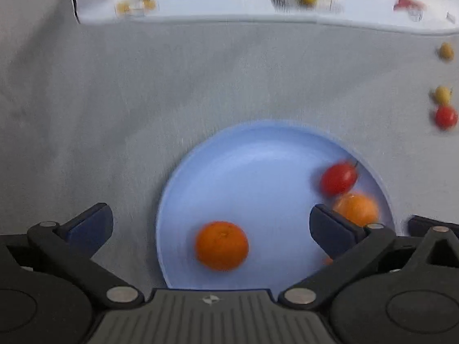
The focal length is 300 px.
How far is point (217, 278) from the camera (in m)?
0.206
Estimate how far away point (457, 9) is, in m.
0.459
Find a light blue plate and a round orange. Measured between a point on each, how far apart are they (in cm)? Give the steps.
Light blue plate: at (254, 176), depth ~ 25.7 cm
Round orange: at (220, 246), depth ~ 19.7 cm
Difference in the image plane ~ 5.0 cm
Depth difference = 25.7 - 19.7 = 6.0 cm
Distance = sqrt(difference in the image plane**2 + depth difference**2) = sqrt(5.0**2 + 6.0**2) = 7.8 cm
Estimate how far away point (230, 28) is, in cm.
38.8
